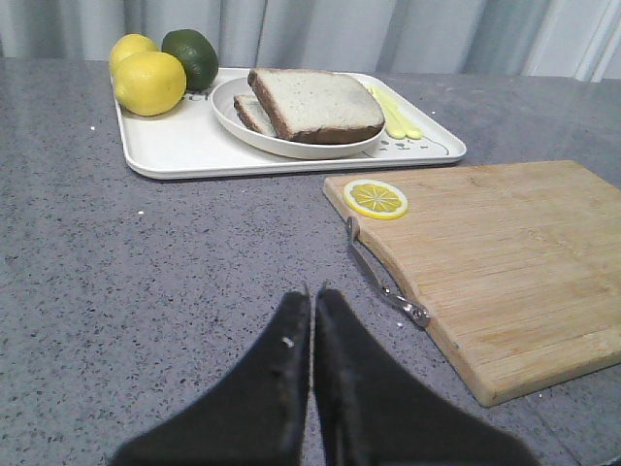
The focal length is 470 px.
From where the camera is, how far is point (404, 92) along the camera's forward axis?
74.6 cm

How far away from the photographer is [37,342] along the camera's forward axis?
0.882ft

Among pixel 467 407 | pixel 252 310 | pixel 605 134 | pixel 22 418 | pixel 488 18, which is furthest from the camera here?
pixel 488 18

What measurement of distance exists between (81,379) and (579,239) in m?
0.40

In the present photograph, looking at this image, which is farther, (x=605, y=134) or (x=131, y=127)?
(x=605, y=134)

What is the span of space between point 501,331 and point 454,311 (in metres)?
0.03

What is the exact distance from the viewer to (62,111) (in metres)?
0.51

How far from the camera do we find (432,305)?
1.029ft

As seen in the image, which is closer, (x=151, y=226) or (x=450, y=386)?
(x=450, y=386)

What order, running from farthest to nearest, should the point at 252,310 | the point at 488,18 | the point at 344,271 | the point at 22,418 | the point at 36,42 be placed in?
1. the point at 488,18
2. the point at 36,42
3. the point at 344,271
4. the point at 252,310
5. the point at 22,418

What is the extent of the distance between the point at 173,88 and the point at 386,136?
25.3cm

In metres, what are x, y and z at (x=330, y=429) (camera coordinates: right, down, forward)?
(0.003, 0.039, 0.085)

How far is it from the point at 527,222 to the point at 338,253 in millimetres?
181

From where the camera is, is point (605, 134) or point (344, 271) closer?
point (344, 271)

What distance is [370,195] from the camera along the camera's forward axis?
16.44 inches

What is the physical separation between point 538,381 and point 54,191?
14.76 inches

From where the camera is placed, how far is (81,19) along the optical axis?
63.7 centimetres

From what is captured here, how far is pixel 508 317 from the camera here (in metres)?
0.32

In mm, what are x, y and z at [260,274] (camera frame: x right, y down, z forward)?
(-37, 45, 342)

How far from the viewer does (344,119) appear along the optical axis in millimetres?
500

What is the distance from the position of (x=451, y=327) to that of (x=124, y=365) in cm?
19.4

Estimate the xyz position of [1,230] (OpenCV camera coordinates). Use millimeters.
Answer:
(-220, 14, 340)

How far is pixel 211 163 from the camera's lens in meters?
0.46
